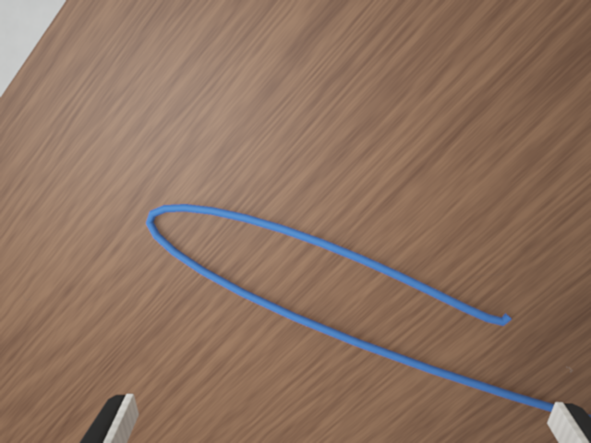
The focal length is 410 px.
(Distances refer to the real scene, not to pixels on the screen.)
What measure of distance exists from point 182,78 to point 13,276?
17.1 cm

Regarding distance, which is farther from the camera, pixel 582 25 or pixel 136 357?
pixel 136 357

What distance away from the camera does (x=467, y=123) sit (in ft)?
0.708

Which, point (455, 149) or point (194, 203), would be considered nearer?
point (455, 149)

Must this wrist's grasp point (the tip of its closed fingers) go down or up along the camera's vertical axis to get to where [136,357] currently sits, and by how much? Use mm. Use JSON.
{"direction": "down", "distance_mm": 40}

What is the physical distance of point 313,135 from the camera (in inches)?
8.94

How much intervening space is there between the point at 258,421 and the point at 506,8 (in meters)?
0.273

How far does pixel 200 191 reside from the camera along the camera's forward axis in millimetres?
241

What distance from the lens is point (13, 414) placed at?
11.35 inches

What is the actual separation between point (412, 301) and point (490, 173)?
0.082 meters

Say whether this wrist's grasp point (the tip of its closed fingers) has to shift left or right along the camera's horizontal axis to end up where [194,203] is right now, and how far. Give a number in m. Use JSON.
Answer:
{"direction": "left", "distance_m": 0.072}

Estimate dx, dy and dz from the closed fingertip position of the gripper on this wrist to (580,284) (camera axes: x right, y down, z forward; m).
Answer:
(0.142, -0.014, 0.116)

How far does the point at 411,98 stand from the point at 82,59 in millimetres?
186

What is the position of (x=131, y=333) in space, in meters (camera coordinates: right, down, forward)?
(-0.105, 0.072, 0.265)

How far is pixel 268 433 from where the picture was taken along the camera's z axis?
265 millimetres

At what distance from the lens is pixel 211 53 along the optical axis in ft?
0.742

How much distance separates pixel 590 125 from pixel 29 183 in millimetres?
318

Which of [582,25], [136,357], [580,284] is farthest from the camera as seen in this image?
[136,357]

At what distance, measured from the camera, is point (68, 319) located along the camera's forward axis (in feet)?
0.881

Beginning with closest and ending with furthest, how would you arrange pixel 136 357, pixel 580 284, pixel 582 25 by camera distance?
1. pixel 582 25
2. pixel 580 284
3. pixel 136 357

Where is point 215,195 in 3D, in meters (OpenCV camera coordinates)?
(-0.047, -0.015, 0.241)

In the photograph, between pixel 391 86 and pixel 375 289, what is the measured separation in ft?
0.370

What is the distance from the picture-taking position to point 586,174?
0.213m

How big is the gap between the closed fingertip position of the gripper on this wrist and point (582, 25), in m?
0.214

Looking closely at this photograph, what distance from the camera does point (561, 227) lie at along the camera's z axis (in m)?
0.219

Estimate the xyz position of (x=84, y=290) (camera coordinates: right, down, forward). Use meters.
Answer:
(-0.135, 0.044, 0.263)
